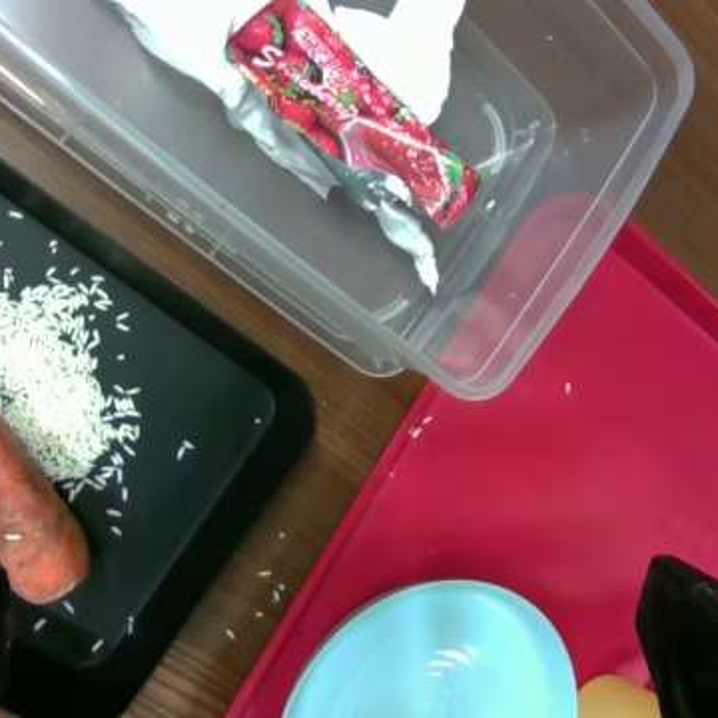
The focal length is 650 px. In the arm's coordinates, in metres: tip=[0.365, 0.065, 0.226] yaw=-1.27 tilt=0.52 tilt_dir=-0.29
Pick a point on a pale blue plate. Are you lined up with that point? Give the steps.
Pale blue plate: pixel (451, 651)
Spot straight below the gripper: (182, 414)
Gap right in the image ≈ 0.151 m
Gap up in the image ≈ -0.141 m
Image right, in the arm's axes = (cos(yaw), sin(yaw)) = (cos(-1.27), sin(-1.27)) = (0.296, -0.955)
Image up, in the arm's axes = (-sin(yaw), cos(yaw)) = (0.955, 0.296)
Move = gap right * image right + gap up * image up = 0.151 * (0.296, -0.955) + (-0.141) * (0.955, 0.296) = (-0.090, -0.186) m
Target = tip + move = (0.365, 0.065) + (-0.090, -0.186) = (0.275, -0.121) m
Length of the move = sqrt((-0.090)^2 + (-0.186)^2) = 0.207 m
Lined up (within 0.02 m)? 0.207 >= 0.02, so no
